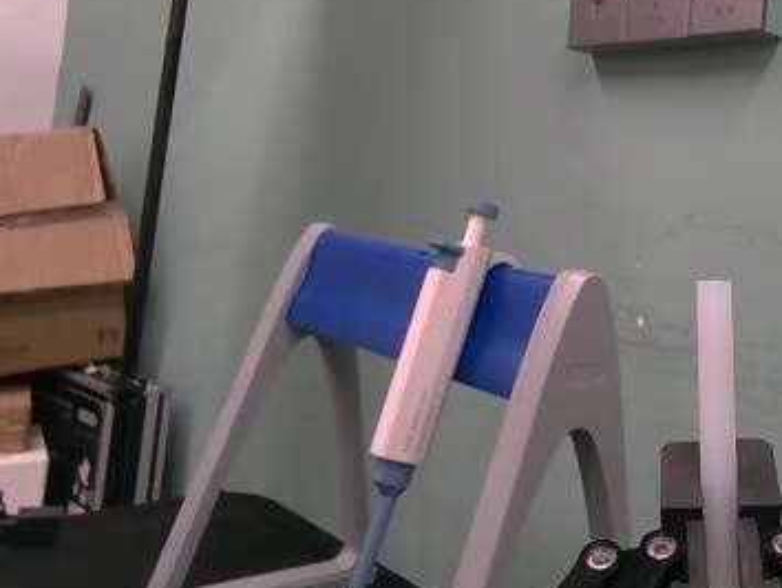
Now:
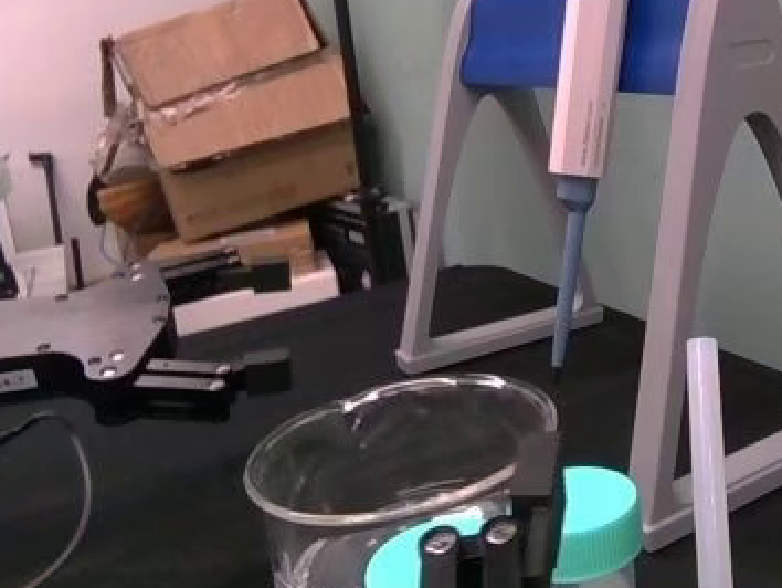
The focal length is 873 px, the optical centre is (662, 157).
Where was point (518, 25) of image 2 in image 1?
[359, 283]
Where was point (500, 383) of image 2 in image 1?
out of view
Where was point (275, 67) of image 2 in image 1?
[45, 213]
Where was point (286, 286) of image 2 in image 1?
[51, 544]
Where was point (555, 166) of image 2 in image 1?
[378, 448]
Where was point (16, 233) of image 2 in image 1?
out of view
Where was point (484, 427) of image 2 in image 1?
out of view
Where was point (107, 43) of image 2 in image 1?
out of view
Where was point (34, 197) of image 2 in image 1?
out of view
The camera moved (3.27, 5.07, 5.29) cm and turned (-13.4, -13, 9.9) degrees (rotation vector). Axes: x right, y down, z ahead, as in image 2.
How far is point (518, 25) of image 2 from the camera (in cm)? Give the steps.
Same point in image 1: (359, 283)
Lens distortion: small
Corrected for the turn = (359, 283) rotated by (13.4, 13, -9.9) degrees = (577, 108)
Shift in y = 108 - 25 = 83 px
Pixels from centre = 108 - 157 = -49 px
Depth = (focal length * move down - pixels from centre * move ahead) / shift = (873 * 5.07 - (-49) * 5.29) / 83 = (4426.11 - (-259.21)) / 83 = 4685.32 / 83 = 56.4 cm
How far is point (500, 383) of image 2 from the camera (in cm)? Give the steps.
Same point in image 1: out of view, so can't triangulate
Depth ≈ 31.0 cm
